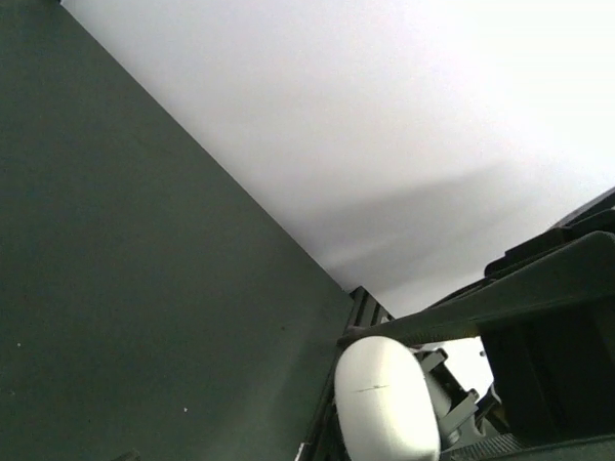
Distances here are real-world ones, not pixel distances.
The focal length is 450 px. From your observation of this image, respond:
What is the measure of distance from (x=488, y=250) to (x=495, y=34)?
308 millimetres

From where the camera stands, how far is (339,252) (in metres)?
0.749

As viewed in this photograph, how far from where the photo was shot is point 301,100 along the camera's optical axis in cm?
68.1

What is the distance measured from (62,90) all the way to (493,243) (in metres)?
0.640

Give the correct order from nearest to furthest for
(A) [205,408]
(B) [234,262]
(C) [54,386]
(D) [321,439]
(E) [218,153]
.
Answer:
(C) [54,386] → (A) [205,408] → (D) [321,439] → (B) [234,262] → (E) [218,153]

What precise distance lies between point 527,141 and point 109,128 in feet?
1.853

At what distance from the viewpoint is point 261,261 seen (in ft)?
2.031

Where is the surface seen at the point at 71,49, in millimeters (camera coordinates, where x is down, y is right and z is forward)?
(-260, -341, 629)

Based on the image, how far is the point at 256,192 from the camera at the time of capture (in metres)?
0.748

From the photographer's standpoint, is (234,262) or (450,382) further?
(234,262)

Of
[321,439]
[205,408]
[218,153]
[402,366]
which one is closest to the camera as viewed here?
[402,366]

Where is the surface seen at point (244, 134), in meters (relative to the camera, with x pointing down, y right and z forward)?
(-0.155, -0.103, 0.719)

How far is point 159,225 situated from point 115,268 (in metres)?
0.099

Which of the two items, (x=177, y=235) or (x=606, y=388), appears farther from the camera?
(x=177, y=235)

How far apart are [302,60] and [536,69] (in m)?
0.318

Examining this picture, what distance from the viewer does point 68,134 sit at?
508 mm

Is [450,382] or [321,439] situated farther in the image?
[321,439]

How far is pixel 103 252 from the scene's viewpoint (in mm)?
433

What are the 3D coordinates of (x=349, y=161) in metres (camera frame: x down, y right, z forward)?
(-0.107, 0.063, 0.695)

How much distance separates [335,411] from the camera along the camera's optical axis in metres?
0.507

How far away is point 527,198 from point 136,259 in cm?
53.7

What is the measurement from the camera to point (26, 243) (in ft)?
1.245

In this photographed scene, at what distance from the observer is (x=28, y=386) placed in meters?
0.307
